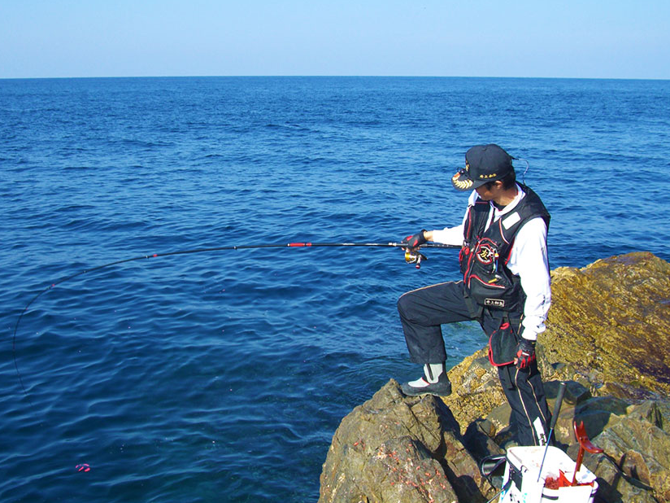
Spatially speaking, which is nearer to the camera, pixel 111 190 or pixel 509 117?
pixel 111 190

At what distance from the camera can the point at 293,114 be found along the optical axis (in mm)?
53300

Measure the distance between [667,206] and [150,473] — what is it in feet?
61.3

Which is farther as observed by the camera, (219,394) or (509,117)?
(509,117)

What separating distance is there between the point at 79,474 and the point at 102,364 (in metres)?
2.54

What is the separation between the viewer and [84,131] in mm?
36934

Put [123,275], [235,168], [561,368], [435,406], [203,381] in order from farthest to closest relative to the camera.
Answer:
[235,168]
[123,275]
[203,381]
[561,368]
[435,406]

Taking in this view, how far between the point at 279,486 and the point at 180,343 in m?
3.78

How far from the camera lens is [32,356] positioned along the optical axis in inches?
343

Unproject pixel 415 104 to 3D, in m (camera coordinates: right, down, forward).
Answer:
(9.21, -16.92, 67.47)

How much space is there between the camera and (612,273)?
9157mm

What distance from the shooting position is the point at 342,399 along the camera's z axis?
25.3ft

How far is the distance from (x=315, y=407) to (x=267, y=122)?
3967 centimetres

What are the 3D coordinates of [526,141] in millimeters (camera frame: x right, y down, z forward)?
(11158, -6428, 34315)

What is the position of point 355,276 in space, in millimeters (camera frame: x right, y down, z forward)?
(446, 537, 12649)

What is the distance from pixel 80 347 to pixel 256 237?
6.80 metres

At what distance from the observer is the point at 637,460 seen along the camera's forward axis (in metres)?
4.74

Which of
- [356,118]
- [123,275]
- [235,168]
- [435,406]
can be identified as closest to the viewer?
[435,406]

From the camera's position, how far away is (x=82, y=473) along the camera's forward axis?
20.3ft

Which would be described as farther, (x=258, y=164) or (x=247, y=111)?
(x=247, y=111)

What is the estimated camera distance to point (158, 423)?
7.11 metres

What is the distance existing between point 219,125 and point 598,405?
129 feet

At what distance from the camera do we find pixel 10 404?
7.48 m
